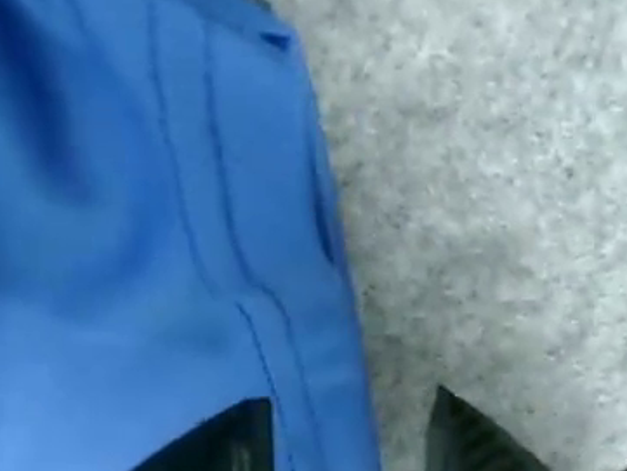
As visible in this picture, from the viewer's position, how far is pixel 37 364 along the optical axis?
138mm

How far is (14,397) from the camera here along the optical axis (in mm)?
141

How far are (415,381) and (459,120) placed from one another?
0.176 feet

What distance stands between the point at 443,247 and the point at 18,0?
0.258 ft

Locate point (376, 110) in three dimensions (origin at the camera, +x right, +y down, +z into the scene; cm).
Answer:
(1.0, -2.0, 12.6)

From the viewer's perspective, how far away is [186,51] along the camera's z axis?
117 mm

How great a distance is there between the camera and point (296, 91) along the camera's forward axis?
0.123 metres

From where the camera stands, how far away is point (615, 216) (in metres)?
0.142

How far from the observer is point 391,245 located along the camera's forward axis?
13.9 centimetres

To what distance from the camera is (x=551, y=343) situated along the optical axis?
0.505 feet

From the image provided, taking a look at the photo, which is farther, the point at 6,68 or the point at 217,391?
the point at 217,391

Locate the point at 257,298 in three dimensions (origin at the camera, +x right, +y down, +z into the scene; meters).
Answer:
(-0.010, 0.011, 0.139)

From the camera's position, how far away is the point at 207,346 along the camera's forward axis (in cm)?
14.3

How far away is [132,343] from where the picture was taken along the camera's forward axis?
0.458ft

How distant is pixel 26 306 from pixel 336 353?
5.6 centimetres

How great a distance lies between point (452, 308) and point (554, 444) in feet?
0.150

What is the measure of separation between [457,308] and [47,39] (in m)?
0.084

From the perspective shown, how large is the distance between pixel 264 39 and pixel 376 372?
0.068m

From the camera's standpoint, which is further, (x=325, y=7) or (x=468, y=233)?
(x=468, y=233)

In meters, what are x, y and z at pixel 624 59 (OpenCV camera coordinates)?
(0.050, -0.028, 0.128)

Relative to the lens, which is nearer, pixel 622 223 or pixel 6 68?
pixel 6 68
